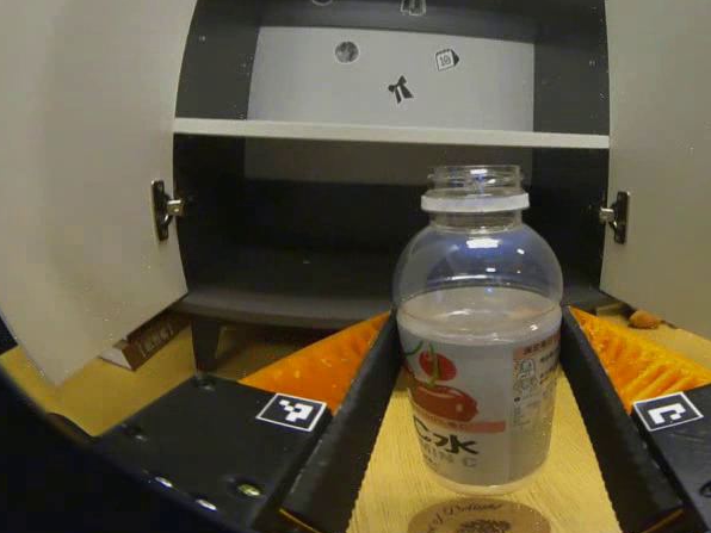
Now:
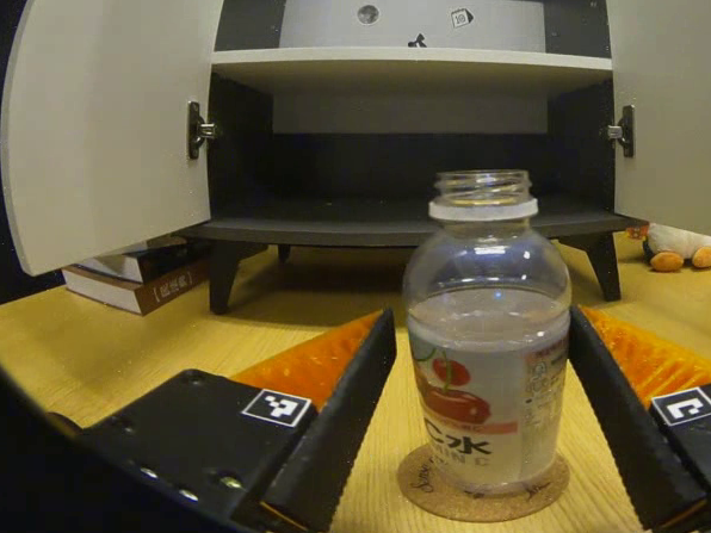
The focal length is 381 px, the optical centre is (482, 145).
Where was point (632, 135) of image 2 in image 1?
[625, 220]
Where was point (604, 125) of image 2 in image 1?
[596, 205]
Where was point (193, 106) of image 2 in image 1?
[158, 184]
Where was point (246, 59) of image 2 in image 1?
[212, 129]
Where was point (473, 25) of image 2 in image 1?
[458, 68]
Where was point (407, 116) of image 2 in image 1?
[385, 166]
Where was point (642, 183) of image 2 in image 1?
[632, 270]
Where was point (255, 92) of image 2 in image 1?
[225, 142]
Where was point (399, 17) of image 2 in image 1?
[379, 56]
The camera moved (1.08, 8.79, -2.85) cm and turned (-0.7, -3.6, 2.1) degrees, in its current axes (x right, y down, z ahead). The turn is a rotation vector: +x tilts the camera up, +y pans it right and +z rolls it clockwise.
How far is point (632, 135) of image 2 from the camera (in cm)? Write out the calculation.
Same point in image 1: (625, 220)
Lens distortion: too large to triangulate
Depth: about 38.5 cm
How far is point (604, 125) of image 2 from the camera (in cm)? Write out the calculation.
Same point in image 1: (596, 205)
Lens distortion: too large to triangulate
Depth: about 44.9 cm
